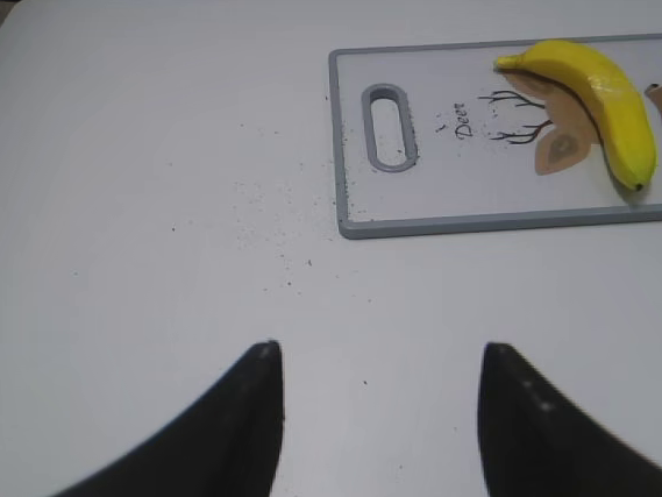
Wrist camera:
lateral correction for the banana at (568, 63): right
hand-cam up/down offset from the gripper's centerline to the banana: 3.7cm up
remaining end effector advance to the banana: 40.6cm
